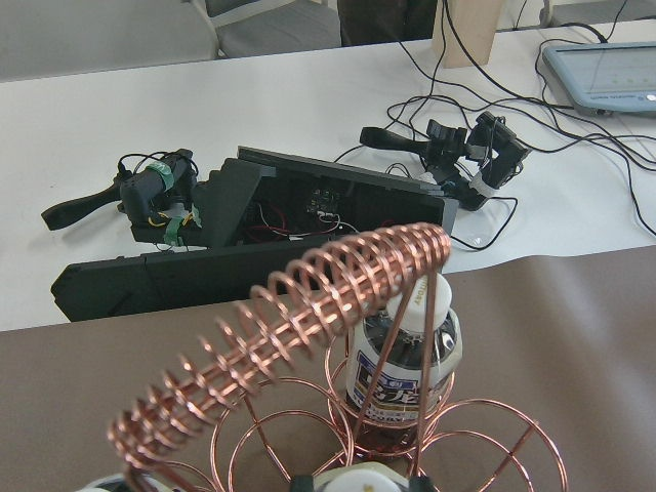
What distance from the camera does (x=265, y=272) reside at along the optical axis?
49.6 centimetres

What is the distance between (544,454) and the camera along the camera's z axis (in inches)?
15.37

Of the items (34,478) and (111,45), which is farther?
(111,45)

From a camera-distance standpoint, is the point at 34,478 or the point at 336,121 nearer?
the point at 34,478

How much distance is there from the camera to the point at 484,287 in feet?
1.62

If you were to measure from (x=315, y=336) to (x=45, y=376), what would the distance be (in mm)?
434

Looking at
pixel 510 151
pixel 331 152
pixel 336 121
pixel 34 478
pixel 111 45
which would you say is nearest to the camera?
pixel 34 478

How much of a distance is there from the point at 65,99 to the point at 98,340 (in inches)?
26.33

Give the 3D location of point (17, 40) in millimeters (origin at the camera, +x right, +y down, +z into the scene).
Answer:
(-1355, -909, 2064)

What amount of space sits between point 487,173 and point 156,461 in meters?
0.64

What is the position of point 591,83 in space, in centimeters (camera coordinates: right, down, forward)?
(48.3, -30.3, 87.1)

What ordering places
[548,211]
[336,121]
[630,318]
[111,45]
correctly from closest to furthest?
[630,318] < [548,211] < [336,121] < [111,45]

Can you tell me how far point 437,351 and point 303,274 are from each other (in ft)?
0.53

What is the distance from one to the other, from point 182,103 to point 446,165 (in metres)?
0.52

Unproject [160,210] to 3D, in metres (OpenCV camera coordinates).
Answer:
(-0.235, -0.053, 0.667)

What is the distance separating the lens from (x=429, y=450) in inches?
15.60

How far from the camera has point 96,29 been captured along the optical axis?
82.06 inches

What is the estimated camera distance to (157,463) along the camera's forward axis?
0.10 metres

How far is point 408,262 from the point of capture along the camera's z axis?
11.9 cm

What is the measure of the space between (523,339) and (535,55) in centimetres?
76.7

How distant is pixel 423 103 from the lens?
89.5 centimetres

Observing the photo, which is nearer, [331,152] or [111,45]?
[331,152]

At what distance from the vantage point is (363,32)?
130.4 centimetres
